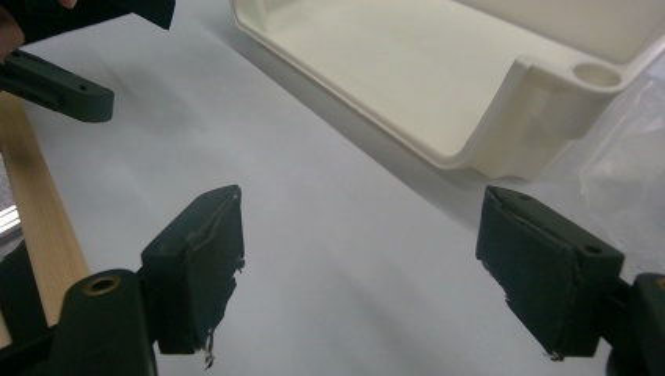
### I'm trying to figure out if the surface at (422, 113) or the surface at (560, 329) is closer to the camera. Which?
Closer: the surface at (560, 329)

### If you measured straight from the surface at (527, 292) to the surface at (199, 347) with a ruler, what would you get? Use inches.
Somewhere around 2.9 inches.

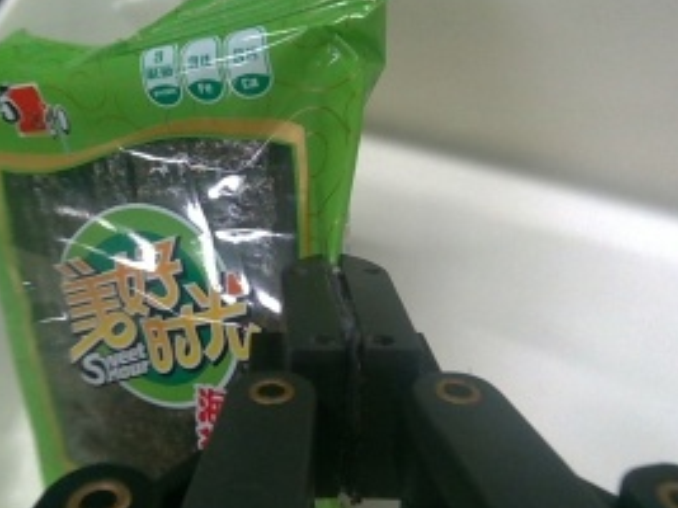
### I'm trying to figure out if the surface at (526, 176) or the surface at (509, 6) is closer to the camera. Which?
Closer: the surface at (509, 6)

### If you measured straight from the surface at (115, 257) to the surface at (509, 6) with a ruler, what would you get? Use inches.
Somewhere around 4.0 inches.

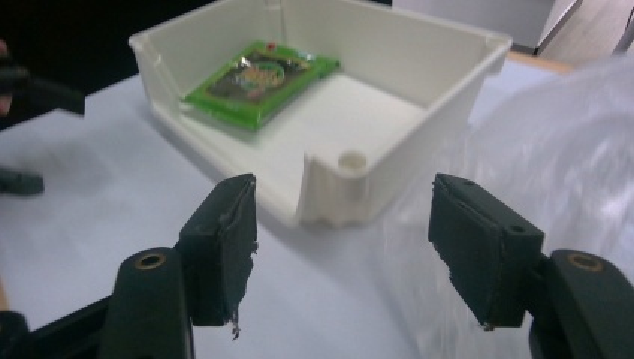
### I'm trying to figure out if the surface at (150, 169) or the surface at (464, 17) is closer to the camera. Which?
Closer: the surface at (150, 169)

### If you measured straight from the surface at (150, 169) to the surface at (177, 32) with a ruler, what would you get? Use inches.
Somewhere around 6.0 inches.

